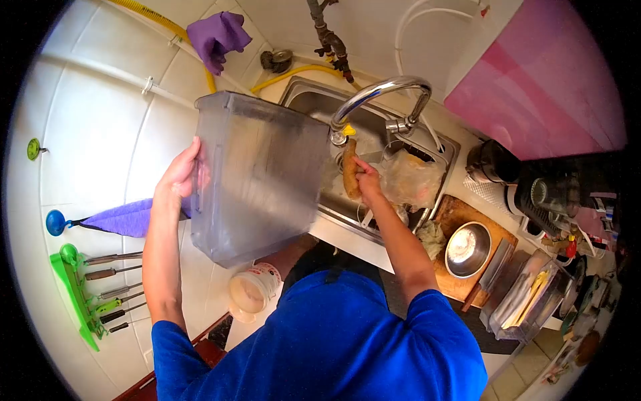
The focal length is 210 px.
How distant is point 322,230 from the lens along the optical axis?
2.205 ft

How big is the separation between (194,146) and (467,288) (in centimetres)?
92.2

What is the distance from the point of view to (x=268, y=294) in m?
1.239

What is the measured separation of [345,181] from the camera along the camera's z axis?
0.582 metres

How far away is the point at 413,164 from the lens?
0.565m

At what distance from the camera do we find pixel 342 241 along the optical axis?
0.666 m

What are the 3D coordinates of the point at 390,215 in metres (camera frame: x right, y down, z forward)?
(0.162, 0.044, 0.467)

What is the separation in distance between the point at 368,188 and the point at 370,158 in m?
0.429

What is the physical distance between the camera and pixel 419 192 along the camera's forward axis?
1.764 feet

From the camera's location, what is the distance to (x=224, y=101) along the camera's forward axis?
0.959 feet

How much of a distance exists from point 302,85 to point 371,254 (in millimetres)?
651

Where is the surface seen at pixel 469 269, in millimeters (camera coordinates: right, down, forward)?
(507, 249, 532)

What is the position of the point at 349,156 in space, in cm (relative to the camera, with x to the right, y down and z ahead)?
(8.7, -12.5, 61.7)

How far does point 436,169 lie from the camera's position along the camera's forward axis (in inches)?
22.26

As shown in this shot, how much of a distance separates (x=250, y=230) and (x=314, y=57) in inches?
25.94

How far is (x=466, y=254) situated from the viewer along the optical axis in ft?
1.845
